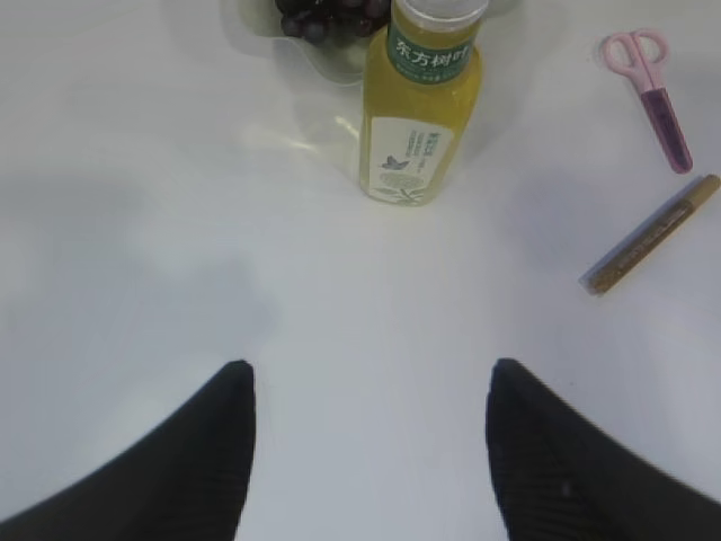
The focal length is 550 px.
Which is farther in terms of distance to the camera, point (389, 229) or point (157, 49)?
point (157, 49)

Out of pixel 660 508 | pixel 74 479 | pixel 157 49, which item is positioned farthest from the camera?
pixel 157 49

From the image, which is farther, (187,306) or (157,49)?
(157,49)

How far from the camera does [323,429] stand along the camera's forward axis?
14.32 inches

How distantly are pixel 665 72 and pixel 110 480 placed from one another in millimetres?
489

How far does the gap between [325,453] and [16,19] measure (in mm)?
405

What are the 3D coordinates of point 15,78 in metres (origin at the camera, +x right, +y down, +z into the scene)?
(-0.262, -0.132, 0.423)

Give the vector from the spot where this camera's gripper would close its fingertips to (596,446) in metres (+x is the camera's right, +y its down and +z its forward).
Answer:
(0.033, -0.003, -0.037)

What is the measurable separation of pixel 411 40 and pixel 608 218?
0.25m

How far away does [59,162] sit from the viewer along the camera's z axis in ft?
1.33

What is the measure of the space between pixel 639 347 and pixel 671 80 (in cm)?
21.5

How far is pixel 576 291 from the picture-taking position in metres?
0.39

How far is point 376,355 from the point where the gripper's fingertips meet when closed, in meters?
0.26

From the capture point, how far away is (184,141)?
0.41 meters

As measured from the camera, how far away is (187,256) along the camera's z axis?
0.39m

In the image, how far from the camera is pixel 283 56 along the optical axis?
0.43 metres

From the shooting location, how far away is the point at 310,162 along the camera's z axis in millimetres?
412

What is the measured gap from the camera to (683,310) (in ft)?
1.29

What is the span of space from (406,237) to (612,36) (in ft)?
0.78

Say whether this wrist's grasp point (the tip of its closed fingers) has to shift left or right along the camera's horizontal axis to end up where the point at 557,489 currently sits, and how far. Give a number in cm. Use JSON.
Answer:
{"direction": "right", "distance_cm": 2.7}

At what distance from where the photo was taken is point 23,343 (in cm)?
37.3

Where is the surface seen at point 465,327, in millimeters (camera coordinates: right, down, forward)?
(73, 52, 384)

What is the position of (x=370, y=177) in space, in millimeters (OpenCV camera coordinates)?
(6, -50, 367)

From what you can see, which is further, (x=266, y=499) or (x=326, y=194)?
(x=326, y=194)

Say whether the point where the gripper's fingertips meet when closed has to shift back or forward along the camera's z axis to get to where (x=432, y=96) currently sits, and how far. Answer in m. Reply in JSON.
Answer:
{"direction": "forward", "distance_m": 0.144}

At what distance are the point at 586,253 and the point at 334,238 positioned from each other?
0.597 feet

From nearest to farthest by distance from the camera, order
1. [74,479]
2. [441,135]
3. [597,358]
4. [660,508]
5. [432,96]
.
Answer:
[660,508], [432,96], [441,135], [74,479], [597,358]
